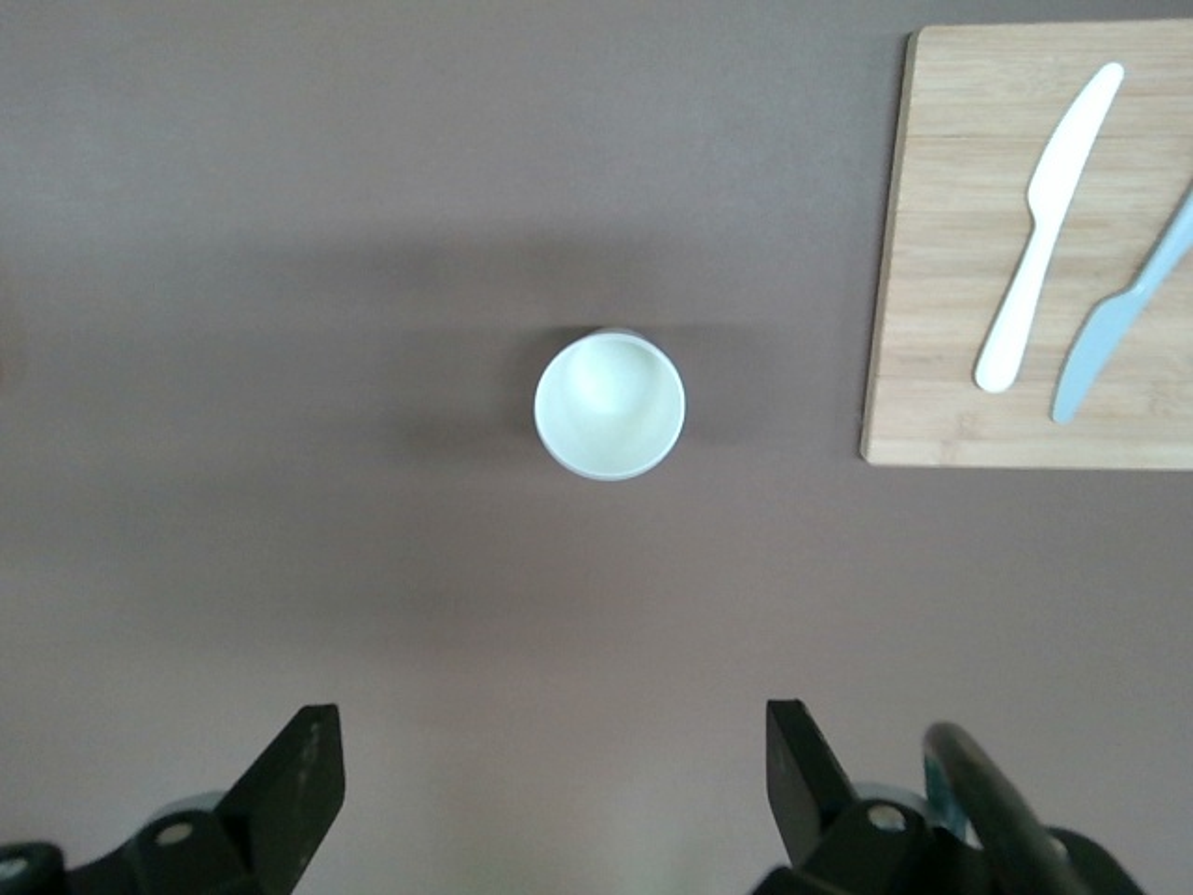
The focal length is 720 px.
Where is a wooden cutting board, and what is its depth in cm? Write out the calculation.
Location: (988, 88)
Endpoints: (886, 244), (1152, 244)
Size in the image = 1152 - 886 = 266 px
Actual size ≈ 14.4 cm
Distance from the camera = focal length · actual size / size in the image = 720 · 14.4 / 266 = 39.0 cm
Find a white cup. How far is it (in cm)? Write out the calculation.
Location: (610, 390)
Endpoints: (556, 460), (662, 354)
Size in the image = √((662 - 556)² + (460 - 354)²) = 150 px
Actual size ≈ 7.7 cm
Distance from the camera = focal length · actual size / size in the image = 720 · 7.7 / 150 = 37.0 cm
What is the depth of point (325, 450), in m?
0.468
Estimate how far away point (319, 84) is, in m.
0.398
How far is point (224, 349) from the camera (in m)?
0.450
